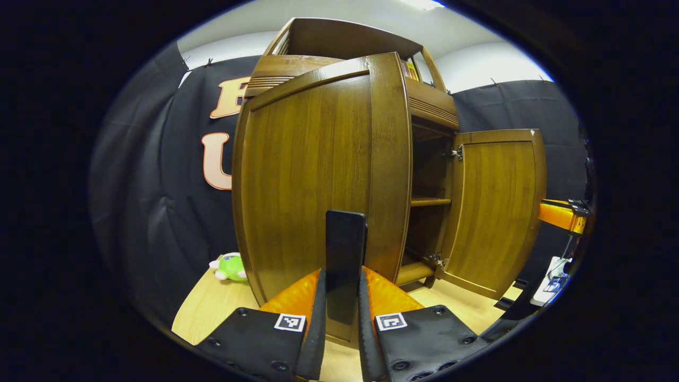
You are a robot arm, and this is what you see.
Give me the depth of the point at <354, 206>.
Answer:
About 0.156 metres.
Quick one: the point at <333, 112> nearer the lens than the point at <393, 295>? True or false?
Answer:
False.
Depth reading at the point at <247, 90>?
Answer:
About 0.232 metres.
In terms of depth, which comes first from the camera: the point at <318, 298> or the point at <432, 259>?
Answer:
The point at <318, 298>.
